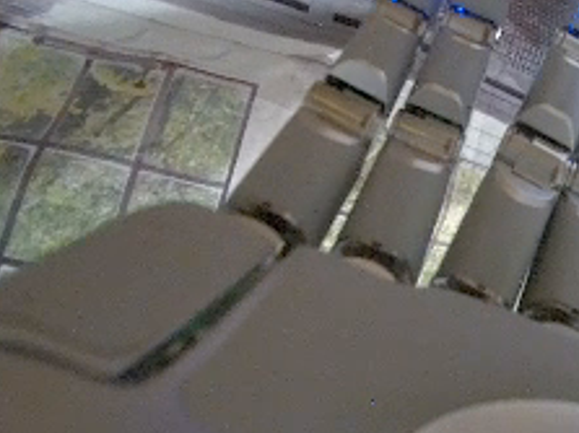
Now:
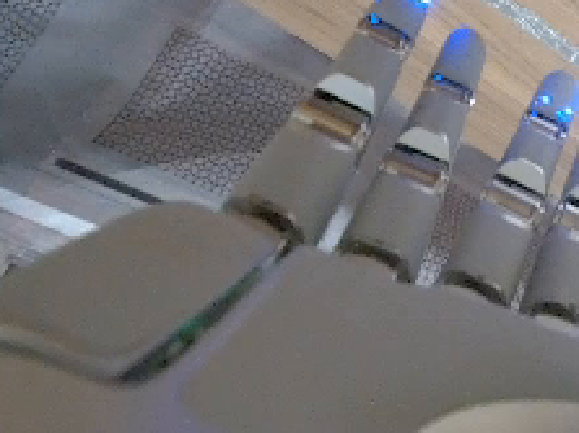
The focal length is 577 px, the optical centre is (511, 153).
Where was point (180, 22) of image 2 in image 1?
out of view
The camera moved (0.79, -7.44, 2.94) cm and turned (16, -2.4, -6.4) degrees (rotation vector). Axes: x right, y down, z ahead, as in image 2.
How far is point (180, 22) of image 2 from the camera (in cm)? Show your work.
In image 1: out of view, so can't triangulate
Estimated depth: about 44.6 cm
